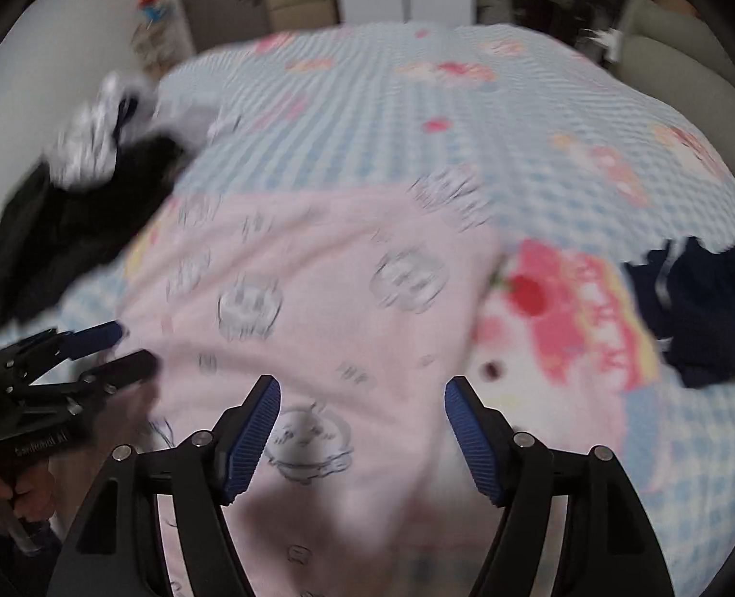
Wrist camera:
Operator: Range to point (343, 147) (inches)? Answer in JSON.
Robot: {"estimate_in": 11.2}
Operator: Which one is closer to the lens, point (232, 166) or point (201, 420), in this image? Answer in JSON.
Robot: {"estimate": "point (201, 420)"}
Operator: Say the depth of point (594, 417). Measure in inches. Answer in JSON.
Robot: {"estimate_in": 4.6}
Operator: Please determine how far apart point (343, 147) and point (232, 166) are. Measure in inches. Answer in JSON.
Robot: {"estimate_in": 5.1}
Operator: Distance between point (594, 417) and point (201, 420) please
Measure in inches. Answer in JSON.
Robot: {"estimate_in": 8.3}
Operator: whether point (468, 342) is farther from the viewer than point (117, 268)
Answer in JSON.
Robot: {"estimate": false}
